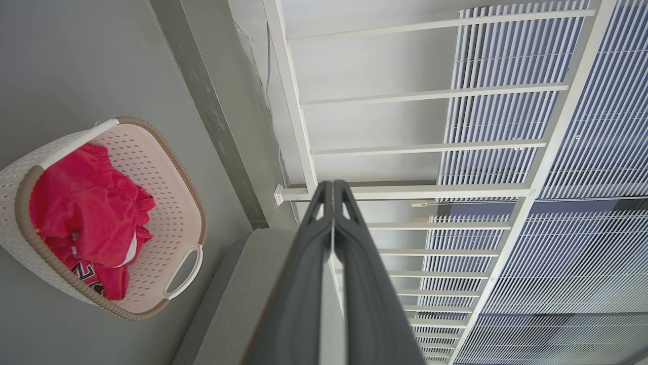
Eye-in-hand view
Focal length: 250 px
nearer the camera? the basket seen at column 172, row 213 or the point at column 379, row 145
basket seen at column 172, row 213

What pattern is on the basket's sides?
The basket's sides are covered in rows of small holes.

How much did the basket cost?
Can't tell from the photo

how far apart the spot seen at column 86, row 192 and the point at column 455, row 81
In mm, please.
889

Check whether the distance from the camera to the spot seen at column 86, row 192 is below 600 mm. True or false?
true

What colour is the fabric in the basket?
Mostly bright red

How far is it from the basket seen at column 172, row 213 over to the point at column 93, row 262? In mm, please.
150

